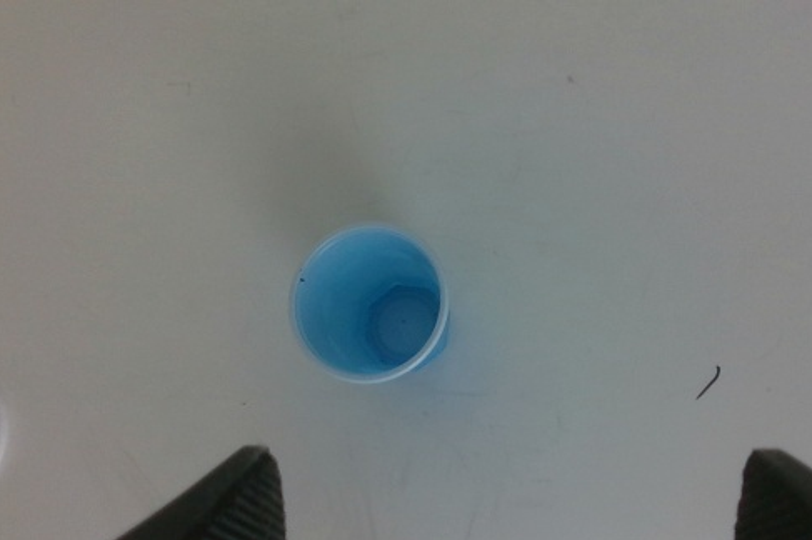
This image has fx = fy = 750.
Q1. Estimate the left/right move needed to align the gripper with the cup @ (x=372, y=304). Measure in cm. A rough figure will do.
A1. Left 6 centimeters.

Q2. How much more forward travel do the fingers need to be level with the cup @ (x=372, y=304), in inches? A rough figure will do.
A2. Approximately 11 inches.

